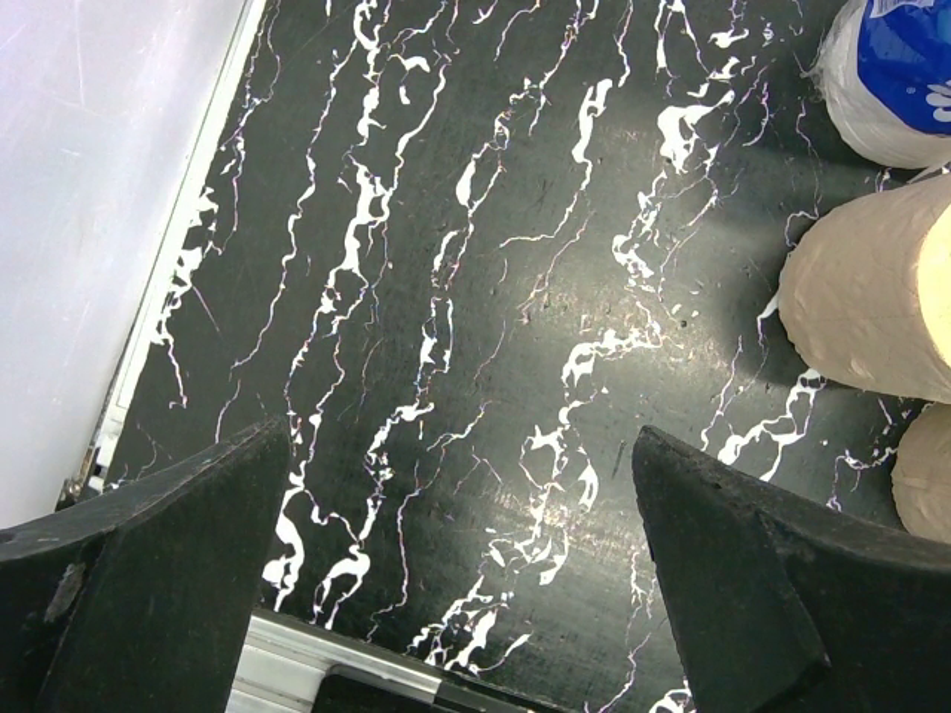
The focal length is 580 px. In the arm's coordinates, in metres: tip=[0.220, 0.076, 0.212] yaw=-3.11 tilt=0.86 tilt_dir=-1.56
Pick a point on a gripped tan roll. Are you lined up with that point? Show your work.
Gripped tan roll: pixel (867, 278)
Going straight down, the gripper lands at: (456, 387)
Offset right in the picture: about 0.192 m
Offset up in the picture: about 0.057 m
Picture right, in the arm's axes = (cos(yaw), sin(yaw)) = (cos(-3.11), sin(-3.11)) = (-1.000, -0.032)
Picture up, in the arm's axes = (-sin(yaw), cos(yaw)) = (0.032, -1.000)
Move = offset right * picture right + offset up * picture up = 0.192 * (-1.000, -0.032) + 0.057 * (0.032, -1.000) = (-0.190, -0.063) m
Target = tip + move = (0.220, 0.076) + (-0.190, -0.063) = (0.030, 0.013) m
Distance to move = sqrt((-0.190)^2 + (-0.063)^2) = 0.200 m
Lined up (within 0.02 m)? 0.200 >= 0.02, so no
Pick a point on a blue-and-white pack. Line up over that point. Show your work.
Blue-and-white pack: pixel (907, 33)
Going straight down, the gripper lands at: (456, 387)
Offset right in the picture: about 0.203 m
Offset up in the picture: about 0.168 m
Picture right, in the arm's axes = (cos(yaw), sin(yaw)) = (cos(-3.11), sin(-3.11)) = (-1.000, -0.032)
Picture up, in the arm's axes = (-sin(yaw), cos(yaw)) = (0.032, -1.000)
Move = offset right * picture right + offset up * picture up = 0.203 * (-1.000, -0.032) + 0.168 * (0.032, -1.000) = (-0.198, -0.174) m
Target = tip + move = (0.220, 0.076) + (-0.198, -0.174) = (0.022, -0.098) m
Distance to move = sqrt((-0.198)^2 + (-0.174)^2) = 0.264 m
Already lined up (within 0.02 m)? 0.264 >= 0.02, so no
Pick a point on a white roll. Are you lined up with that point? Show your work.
White roll: pixel (864, 119)
Going straight down, the gripper lands at: (456, 387)
Offset right in the picture: about 0.221 m
Offset up in the picture: about 0.149 m
Picture right, in the arm's axes = (cos(yaw), sin(yaw)) = (cos(-3.11), sin(-3.11)) = (-1.000, -0.032)
Picture up, in the arm's axes = (-sin(yaw), cos(yaw)) = (0.032, -1.000)
Move = offset right * picture right + offset up * picture up = 0.221 * (-1.000, -0.032) + 0.149 * (0.032, -1.000) = (-0.216, -0.156) m
Target = tip + move = (0.220, 0.076) + (-0.216, -0.156) = (0.004, -0.080) m
Distance to move = sqrt((-0.216)^2 + (-0.156)^2) = 0.266 m
Lined up (within 0.02 m)? 0.266 >= 0.02, so no
